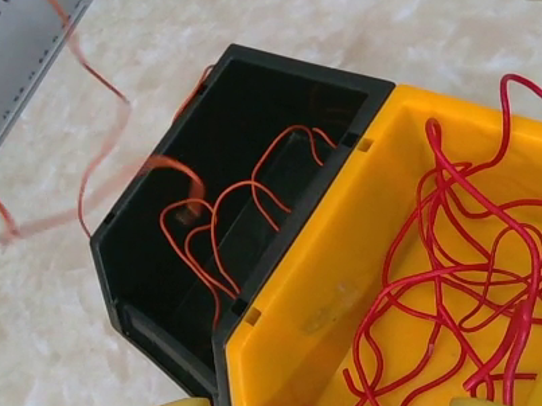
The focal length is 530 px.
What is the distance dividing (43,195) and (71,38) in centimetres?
21.7

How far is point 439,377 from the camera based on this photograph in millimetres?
241

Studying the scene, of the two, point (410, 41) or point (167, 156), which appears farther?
point (410, 41)

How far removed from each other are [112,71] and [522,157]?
0.435m

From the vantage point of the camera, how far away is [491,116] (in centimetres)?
20.9

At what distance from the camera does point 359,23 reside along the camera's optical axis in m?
0.391

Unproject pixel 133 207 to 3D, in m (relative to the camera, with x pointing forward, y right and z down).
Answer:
(0.297, -0.074, 0.003)

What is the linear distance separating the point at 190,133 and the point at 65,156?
0.812 feet

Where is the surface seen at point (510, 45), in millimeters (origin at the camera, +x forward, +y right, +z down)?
(314, 147, -97)

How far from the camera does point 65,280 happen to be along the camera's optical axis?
0.425 m

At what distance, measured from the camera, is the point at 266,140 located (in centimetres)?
34.4

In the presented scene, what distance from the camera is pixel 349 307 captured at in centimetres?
25.3

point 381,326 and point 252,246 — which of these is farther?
point 252,246

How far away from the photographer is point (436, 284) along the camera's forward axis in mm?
244

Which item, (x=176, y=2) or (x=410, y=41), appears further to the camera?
(x=176, y=2)

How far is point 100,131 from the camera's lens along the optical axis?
0.500 metres

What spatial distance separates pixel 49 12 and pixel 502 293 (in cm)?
67.9

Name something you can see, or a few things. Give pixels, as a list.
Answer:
- red cables (461, 287)
